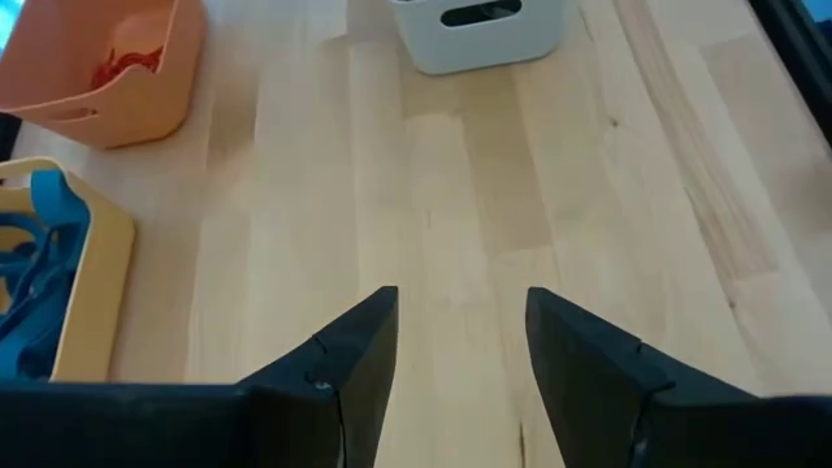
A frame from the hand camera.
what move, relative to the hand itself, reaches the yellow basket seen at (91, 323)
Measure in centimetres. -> 25.4 left, then 10.9 down, then 17.1 forward
